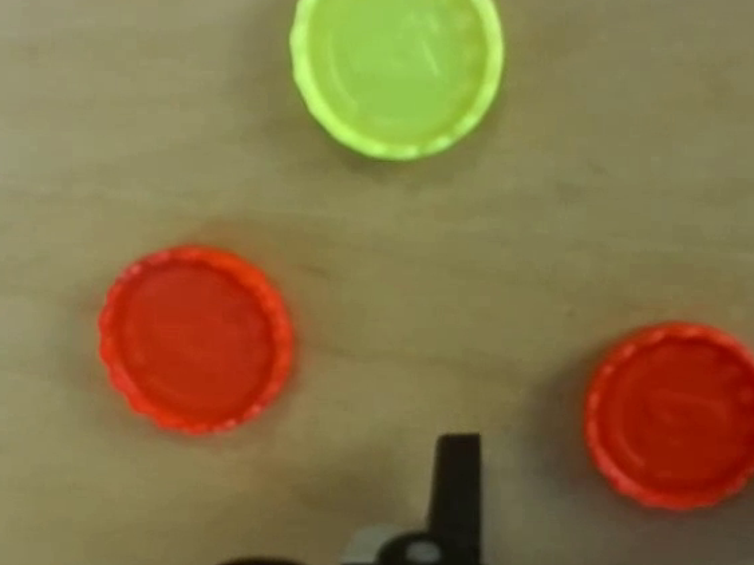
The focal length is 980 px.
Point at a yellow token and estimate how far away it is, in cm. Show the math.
Position in the image: (397, 47)
Endpoints: (288, 48), (504, 48)
Span in the image = 504 - 288 = 216 px
Actual span ≈ 3.3 cm
Depth = focal length * actual span / span in the image = 980 * 3.3 / 216 = 15.0 cm
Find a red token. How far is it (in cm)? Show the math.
Position in the image: (682, 415)
Endpoints: (673, 510), (686, 323)
Span in the image = sqrt((686 - 673)^2 + (510 - 323)^2) = 187 px
Actual span ≈ 3.2 cm
Depth = focal length * actual span / span in the image = 980 * 3.2 / 187 = 16.8 cm
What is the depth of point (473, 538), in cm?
13.1
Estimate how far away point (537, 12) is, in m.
0.153
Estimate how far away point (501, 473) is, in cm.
17.4
